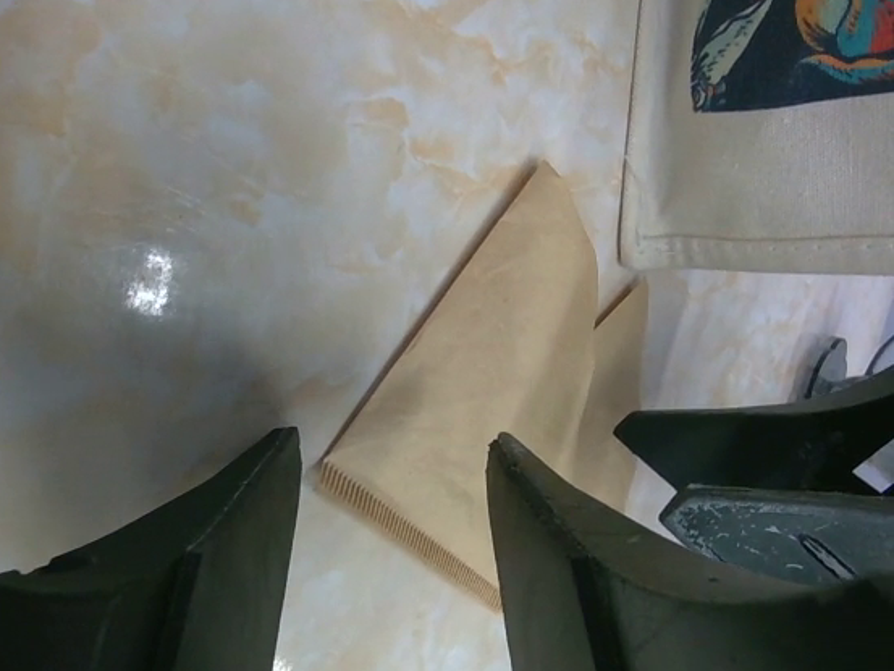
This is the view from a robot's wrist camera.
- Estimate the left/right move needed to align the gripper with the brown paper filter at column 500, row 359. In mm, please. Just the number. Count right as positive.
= +34
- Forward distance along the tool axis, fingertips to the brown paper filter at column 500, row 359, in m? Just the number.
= 0.045
